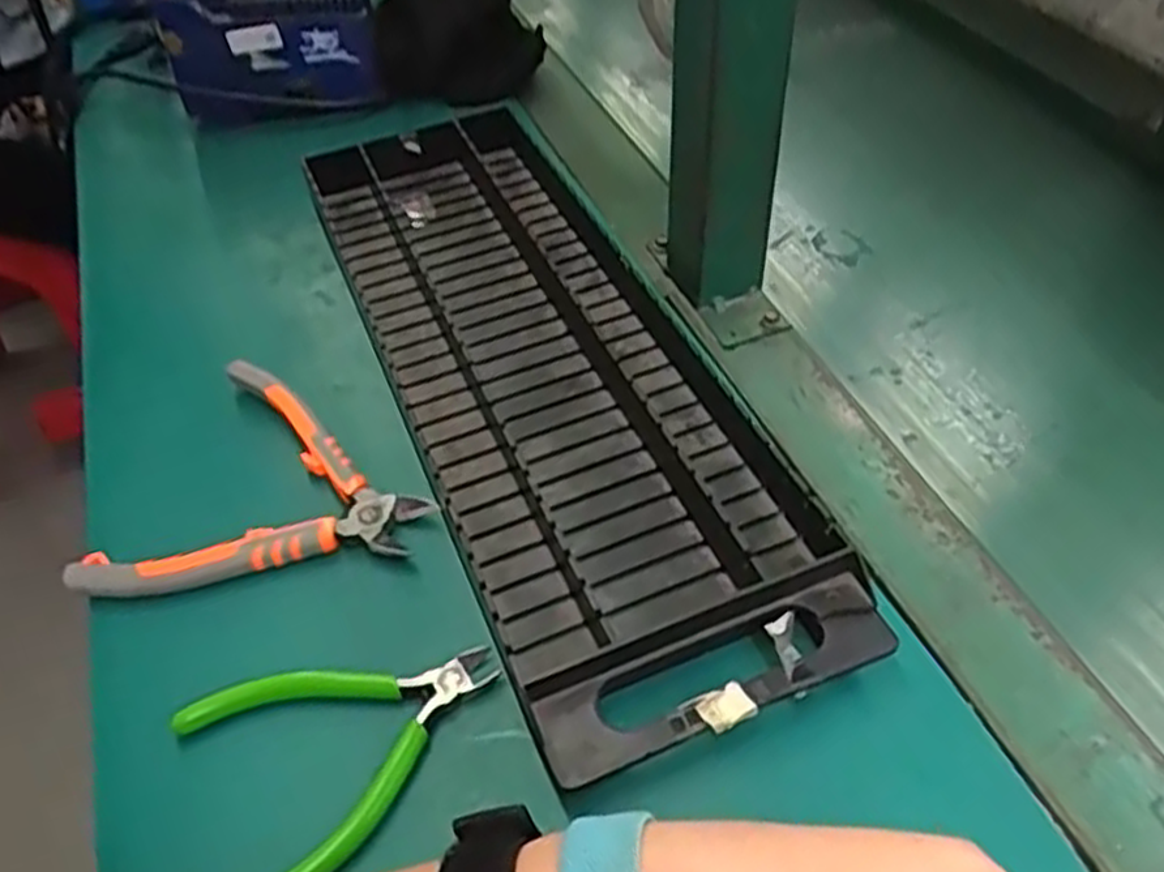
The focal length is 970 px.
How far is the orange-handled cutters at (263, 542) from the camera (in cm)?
43.0
